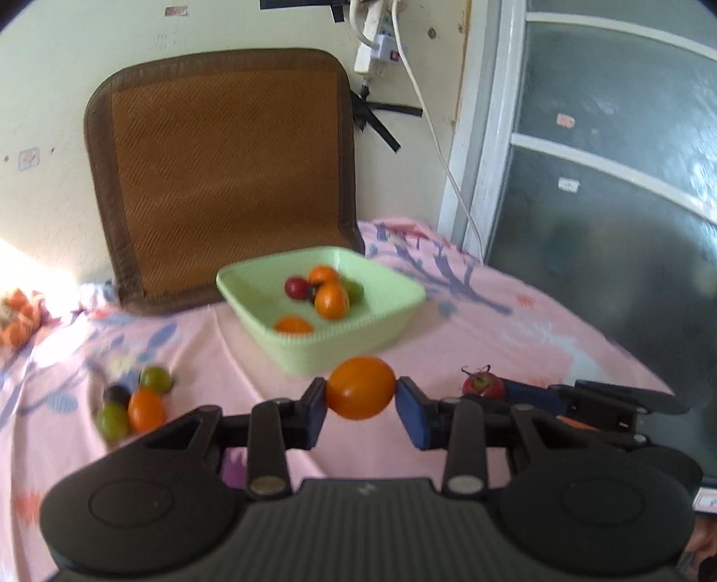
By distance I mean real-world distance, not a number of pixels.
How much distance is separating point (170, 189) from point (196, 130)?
0.08m

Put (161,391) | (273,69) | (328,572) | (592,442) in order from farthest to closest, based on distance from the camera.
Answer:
(273,69), (161,391), (592,442), (328,572)

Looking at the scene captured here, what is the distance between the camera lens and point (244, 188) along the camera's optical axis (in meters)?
0.42

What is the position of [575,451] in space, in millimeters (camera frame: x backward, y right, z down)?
(-62, 49, 34)

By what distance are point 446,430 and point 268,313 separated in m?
0.29

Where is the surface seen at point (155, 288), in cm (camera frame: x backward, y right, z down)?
(-38.6, -28.5, -2.7)

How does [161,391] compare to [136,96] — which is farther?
[136,96]

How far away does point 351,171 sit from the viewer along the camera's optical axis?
509mm

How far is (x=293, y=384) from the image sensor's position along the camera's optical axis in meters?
0.27

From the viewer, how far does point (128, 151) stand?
302mm

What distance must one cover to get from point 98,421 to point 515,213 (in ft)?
2.32

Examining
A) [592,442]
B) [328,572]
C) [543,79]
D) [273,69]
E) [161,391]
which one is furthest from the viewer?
[543,79]

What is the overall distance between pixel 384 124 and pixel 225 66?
0.983 ft

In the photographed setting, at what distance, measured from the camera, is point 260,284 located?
1.224ft

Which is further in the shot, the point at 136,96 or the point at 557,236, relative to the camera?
the point at 557,236

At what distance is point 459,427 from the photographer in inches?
3.35

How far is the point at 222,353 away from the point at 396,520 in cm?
28.2

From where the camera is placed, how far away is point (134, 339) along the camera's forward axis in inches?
11.60

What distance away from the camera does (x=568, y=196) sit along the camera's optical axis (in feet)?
1.62

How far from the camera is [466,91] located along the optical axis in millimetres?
566

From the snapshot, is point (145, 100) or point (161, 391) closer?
point (161, 391)

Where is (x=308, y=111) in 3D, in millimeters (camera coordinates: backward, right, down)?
(-416, -85, -284)

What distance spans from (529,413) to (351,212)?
19.78 inches
